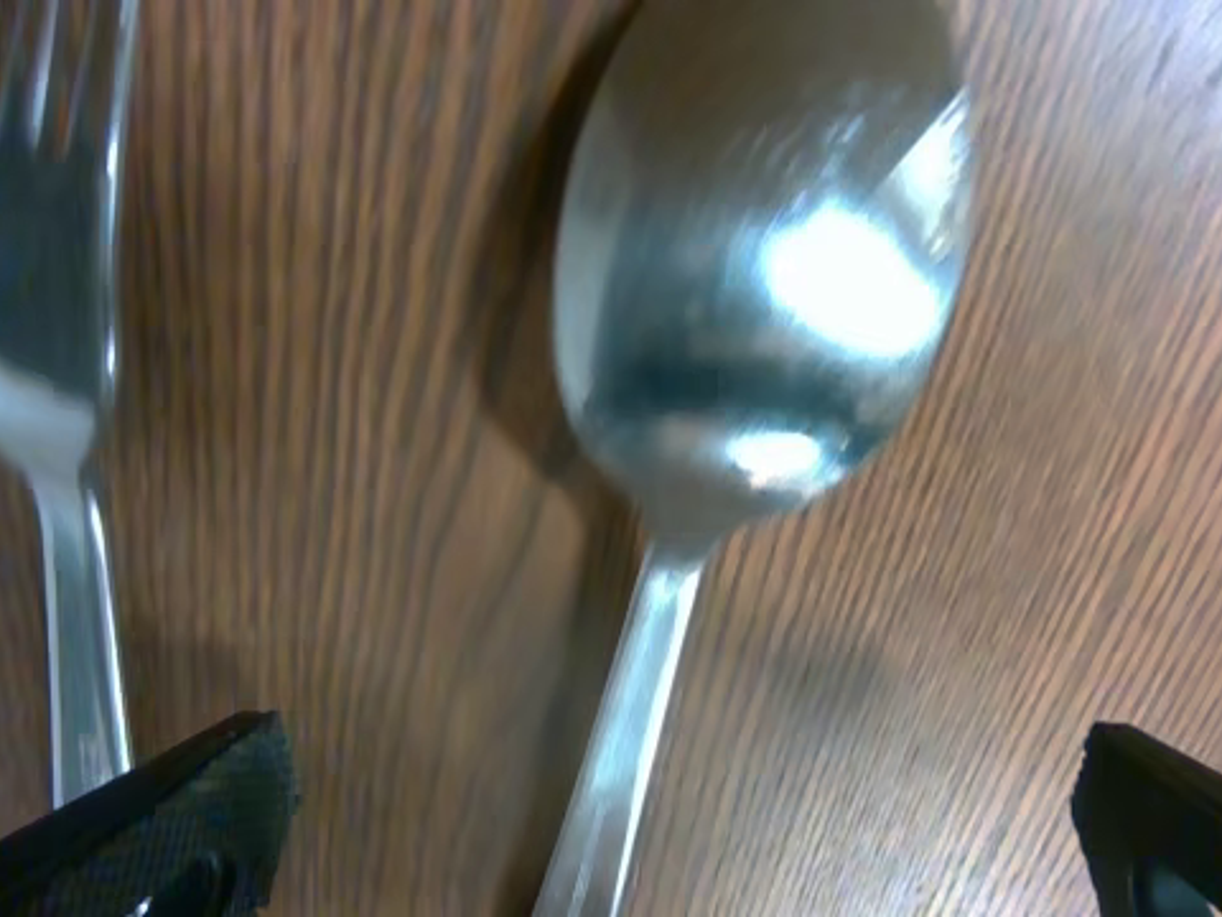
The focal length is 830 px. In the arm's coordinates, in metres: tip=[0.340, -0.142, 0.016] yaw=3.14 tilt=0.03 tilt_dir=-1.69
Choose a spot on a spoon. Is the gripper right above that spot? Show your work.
Spoon: pixel (762, 250)
Going straight down, the gripper lands at: (676, 653)
Gap right in the picture ~ 0.009 m
Gap up in the picture ~ 0.056 m
Picture right, in the arm's axes = (cos(yaw), sin(yaw)) = (cos(3.14), sin(3.14)) = (-1.000, 0.002)
Picture up, in the arm's axes = (-sin(yaw), cos(yaw)) = (-0.002, -1.000)
Move = gap right * picture right + gap up * picture up = 0.009 * (-1.000, 0.002) + 0.056 * (-0.002, -1.000) = (-0.009, -0.056) m
Goal = tip + move = (0.340, -0.142) + (-0.009, -0.056) = (0.331, -0.198) m
Distance to move = sqrt((-0.009)**2 + (-0.056)**2) = 0.057 m
Lined up (within 0.02 m)? 0.057 >= 0.02, so no
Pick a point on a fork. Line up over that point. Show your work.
Fork: pixel (3, 75)
Going straight down, the gripper lands at: (676, 653)
Gap right in the picture ~ -0.070 m
Gap up in the picture ~ 0.072 m
Picture right, in the arm's axes = (cos(yaw), sin(yaw)) = (cos(3.14), sin(3.14)) = (-1.000, 0.002)
Picture up, in the arm's axes = (-sin(yaw), cos(yaw)) = (-0.002, -1.000)
Move = gap right * picture right + gap up * picture up = -0.070 * (-1.000, 0.002) + 0.072 * (-0.002, -1.000) = (0.070, -0.072) m
Goal = tip + move = (0.340, -0.142) + (0.070, -0.072) = (0.410, -0.214) m
Distance to move = sqrt(0.070**2 + (-0.072)**2) = 0.100 m
Lined up before moving (within 0.02 m)? 0.100 >= 0.02, so no
